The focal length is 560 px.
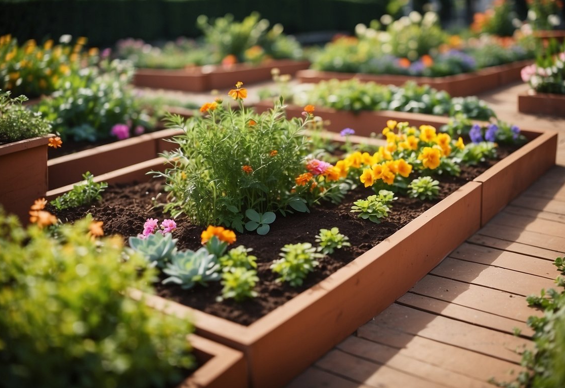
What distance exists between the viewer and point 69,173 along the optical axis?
382 cm

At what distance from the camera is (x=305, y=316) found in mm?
2127

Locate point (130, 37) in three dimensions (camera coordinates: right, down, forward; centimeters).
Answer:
(-321, -331, 1177)

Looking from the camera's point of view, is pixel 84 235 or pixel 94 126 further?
pixel 94 126

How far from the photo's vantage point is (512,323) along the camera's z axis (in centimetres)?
243

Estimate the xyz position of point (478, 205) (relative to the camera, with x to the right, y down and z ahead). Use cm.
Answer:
(119, 7, 340)

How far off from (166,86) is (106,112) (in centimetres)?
389

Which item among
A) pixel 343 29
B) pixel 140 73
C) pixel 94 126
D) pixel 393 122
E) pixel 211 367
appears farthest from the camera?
pixel 343 29

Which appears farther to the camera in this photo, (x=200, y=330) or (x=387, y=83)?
(x=387, y=83)

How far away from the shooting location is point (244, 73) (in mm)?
8654

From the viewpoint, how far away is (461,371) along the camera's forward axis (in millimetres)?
2126

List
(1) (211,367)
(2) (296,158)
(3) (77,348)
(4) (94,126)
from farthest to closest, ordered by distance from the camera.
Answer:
(4) (94,126) → (2) (296,158) → (1) (211,367) → (3) (77,348)

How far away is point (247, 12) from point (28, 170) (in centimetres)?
1164

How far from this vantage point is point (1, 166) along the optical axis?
3.07 m

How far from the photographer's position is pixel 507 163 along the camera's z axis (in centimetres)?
371

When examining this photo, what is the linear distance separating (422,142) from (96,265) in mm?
2715

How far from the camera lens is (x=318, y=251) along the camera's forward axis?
8.62ft

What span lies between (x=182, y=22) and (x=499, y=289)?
37.5 ft

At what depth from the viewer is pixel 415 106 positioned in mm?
5016

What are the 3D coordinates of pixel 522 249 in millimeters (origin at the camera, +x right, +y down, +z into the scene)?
(1346, 313, 3120)

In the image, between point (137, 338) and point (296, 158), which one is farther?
point (296, 158)

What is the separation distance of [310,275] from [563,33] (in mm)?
10781

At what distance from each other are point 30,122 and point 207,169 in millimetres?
1208
